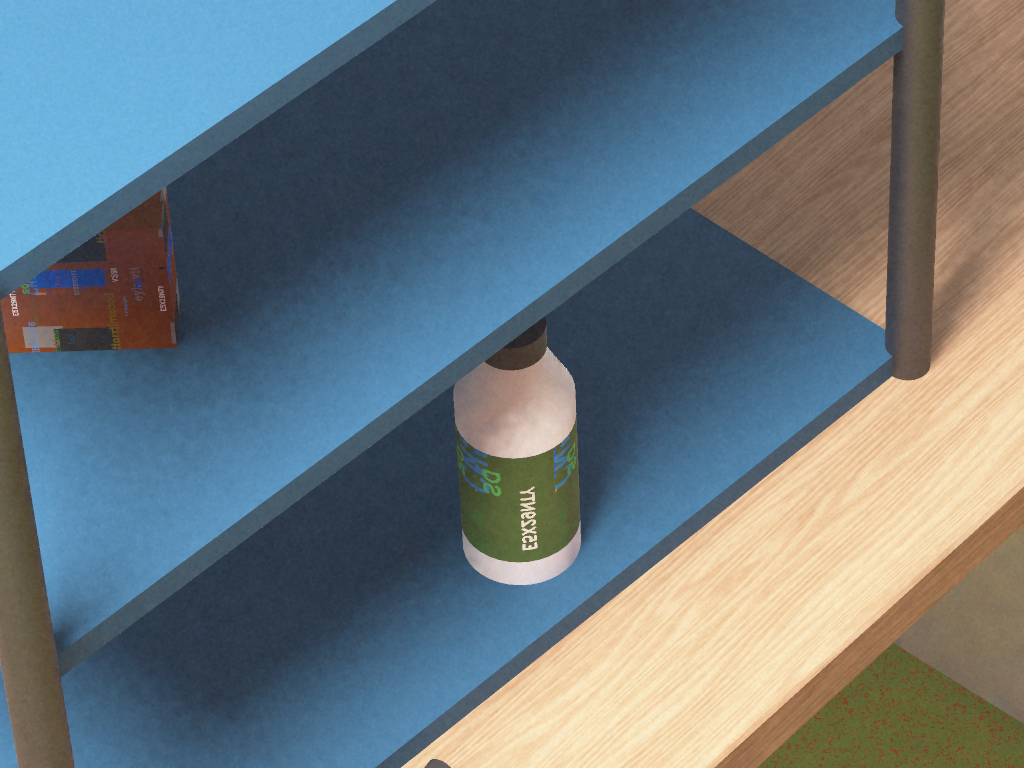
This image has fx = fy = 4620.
- The bottle: how wide?
- 0.05 meters
- Tell me how far into the scene the bottle sits, measured from the camera.
- 1.98 meters
